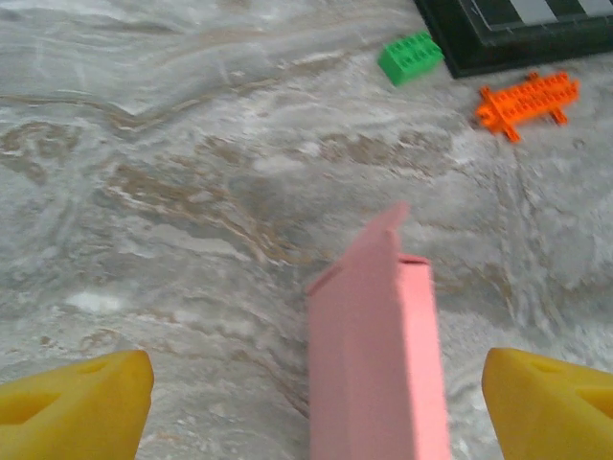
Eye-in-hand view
Prompt: Moving from the small green block located at (407, 57) to the orange toy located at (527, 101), does the horizontal pixel coordinate increase?
Response: yes

Prompt: Would pushing the small green block located at (407, 57) toward the orange toy send it rightward in this image?
Response: yes

